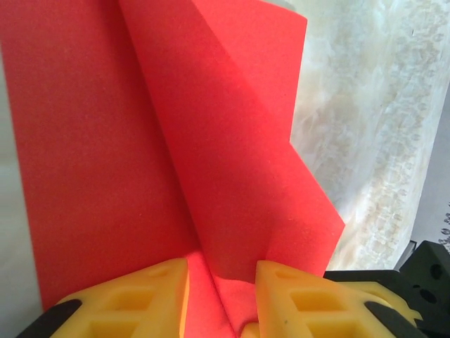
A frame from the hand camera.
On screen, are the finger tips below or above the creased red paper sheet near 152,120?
Below.
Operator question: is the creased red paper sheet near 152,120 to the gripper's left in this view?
Yes.
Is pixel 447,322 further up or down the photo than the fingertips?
Down.
